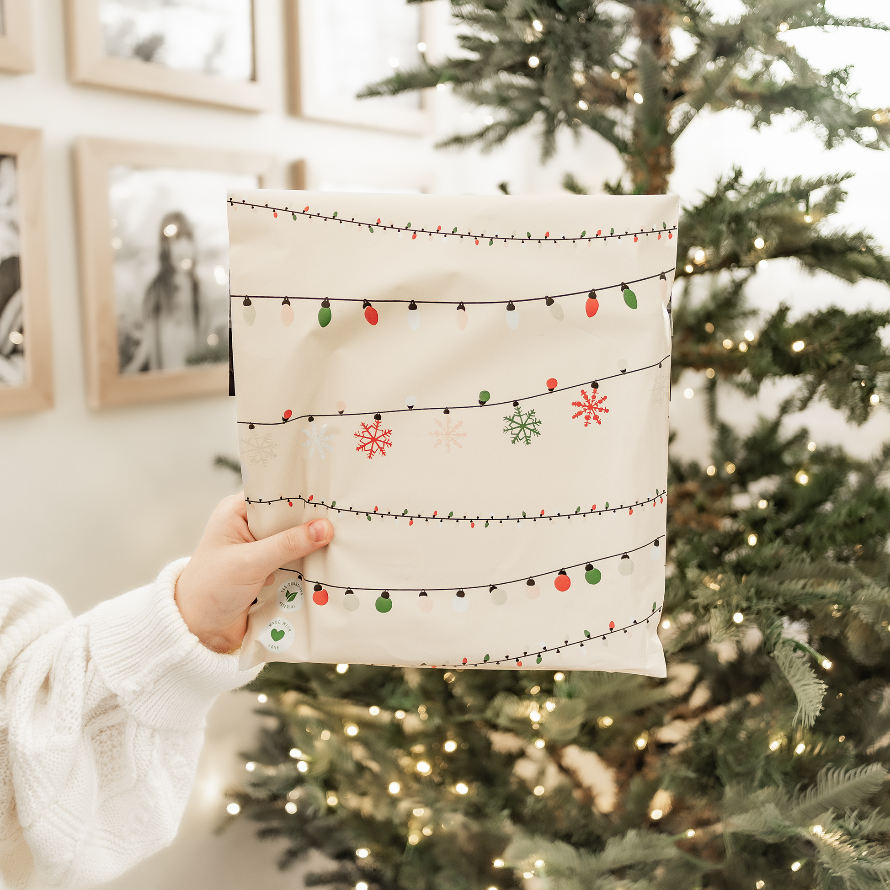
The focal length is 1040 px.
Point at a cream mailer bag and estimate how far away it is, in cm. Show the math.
Location: (455, 423)
Opposite edges: (399, 195), (516, 665)
Size in the image = √((516 − 399)² + (665 − 195)²) = 484 px
True size ≈ 27.8 cm
Distance from the camera = focal length × true size / size in the image = 1040 × 27.8 / 484 = 59.7 cm
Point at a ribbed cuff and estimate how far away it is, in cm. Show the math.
Location: (159, 657)
Opposite edges: (111, 600), (205, 714)
Size in the image = √((205 − 111)² + (714 − 600)²) = 148 px
True size ≈ 9.2 cm
Distance from the camera = focal length × true size / size in the image = 1040 × 9.2 / 148 = 64.6 cm
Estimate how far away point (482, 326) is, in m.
0.591
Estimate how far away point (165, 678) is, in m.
0.645
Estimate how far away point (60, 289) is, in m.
0.954
